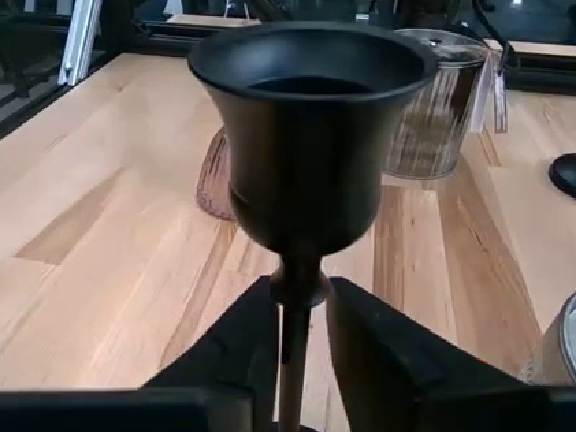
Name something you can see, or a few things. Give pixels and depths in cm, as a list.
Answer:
- cup (312, 122): 6.2 cm

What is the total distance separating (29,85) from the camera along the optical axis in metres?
0.453

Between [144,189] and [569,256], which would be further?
[144,189]

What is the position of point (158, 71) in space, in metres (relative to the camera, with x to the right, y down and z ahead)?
(-0.153, -0.169, 0.510)

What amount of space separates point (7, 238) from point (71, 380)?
12.4 centimetres

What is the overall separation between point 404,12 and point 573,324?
0.427 m

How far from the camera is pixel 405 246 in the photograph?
28.6 cm

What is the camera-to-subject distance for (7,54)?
52.6 cm

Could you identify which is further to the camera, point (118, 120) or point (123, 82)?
point (123, 82)

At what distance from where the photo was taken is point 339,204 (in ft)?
0.238

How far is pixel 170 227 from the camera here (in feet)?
0.947

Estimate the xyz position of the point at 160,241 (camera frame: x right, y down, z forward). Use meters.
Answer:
(-0.081, 0.016, 0.277)

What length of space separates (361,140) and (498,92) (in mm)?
268

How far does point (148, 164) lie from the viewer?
34.9 centimetres

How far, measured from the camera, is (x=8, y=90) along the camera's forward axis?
442 mm

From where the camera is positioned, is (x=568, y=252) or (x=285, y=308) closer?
(x=285, y=308)

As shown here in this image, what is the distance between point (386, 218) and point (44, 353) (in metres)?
0.222

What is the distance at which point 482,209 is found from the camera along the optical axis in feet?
1.051
